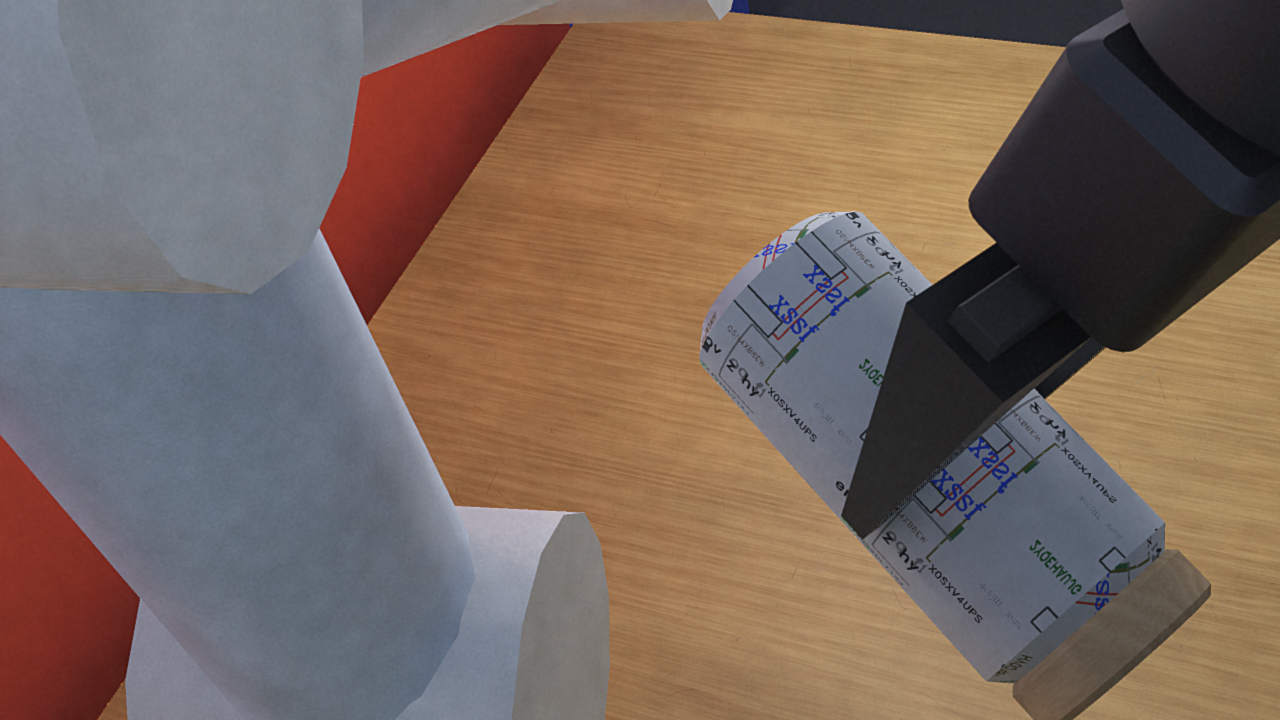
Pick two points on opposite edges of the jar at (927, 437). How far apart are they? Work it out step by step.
Real span ≈ 13.7 cm
Edge pixels: (760, 252), (1134, 667)
Span in pixels = √((1134 - 760)² + (667 - 252)²) = 559 px
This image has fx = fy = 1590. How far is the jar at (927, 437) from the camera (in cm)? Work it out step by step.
Distance from the camera = focal length · real span / span in pixels = 1590 · 13.7 / 559 = 39.0 cm
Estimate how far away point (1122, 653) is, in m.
0.373
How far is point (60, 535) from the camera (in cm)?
70.0
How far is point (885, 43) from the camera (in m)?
0.957
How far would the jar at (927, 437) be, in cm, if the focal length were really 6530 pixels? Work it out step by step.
Distance from the camera = focal length · real span / span in pixels = 6530 · 13.7 / 559 = 160.0 cm
